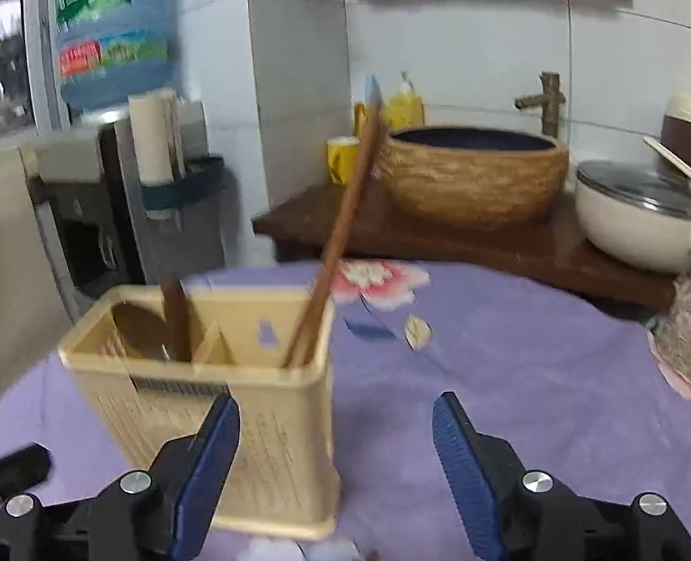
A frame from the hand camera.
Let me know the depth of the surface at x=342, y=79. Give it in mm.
1035 mm
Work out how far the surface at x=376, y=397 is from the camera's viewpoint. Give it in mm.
362 mm
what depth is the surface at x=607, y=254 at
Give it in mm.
595 mm
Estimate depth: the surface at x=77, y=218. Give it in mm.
786 mm
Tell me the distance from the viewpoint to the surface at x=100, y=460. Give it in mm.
293 mm
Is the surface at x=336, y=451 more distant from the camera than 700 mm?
no
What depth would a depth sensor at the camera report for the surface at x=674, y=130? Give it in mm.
608 mm
